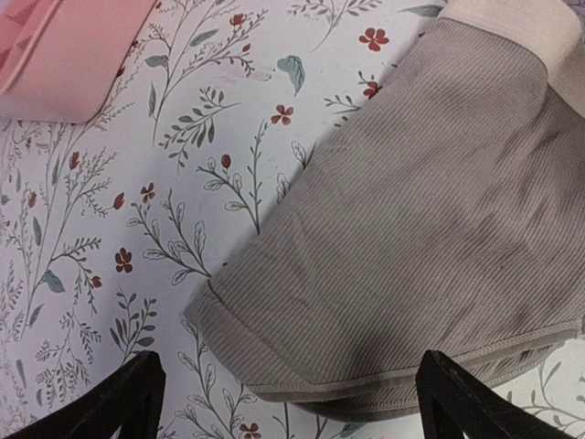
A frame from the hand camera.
Are the jaws located right of the ribbed grey cloth at (427,230) in this frame? True or false?

False

Which side of the frame should the pink divided tray at (64,48) be slid toward to align with the gripper?

Right

Which vertical direction in the frame gets the pink divided tray at (64,48) over to the ribbed grey cloth at (427,230)?

Down

Would a 2 centimeters advance along the gripper axis move the fingertips beyond the level of the ribbed grey cloth at (427,230)? True or false?

False

